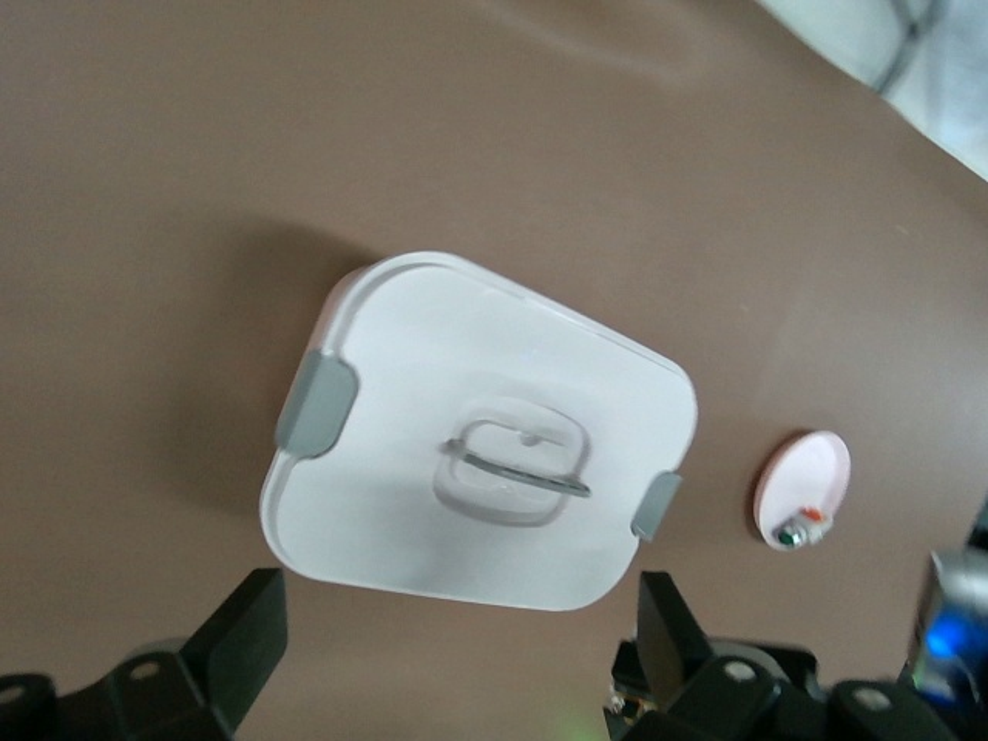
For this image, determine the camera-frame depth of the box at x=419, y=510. Approximately 42.2 centimetres
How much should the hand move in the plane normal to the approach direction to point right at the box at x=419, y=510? Left: 4.6 centimetres and down: 5.4 centimetres
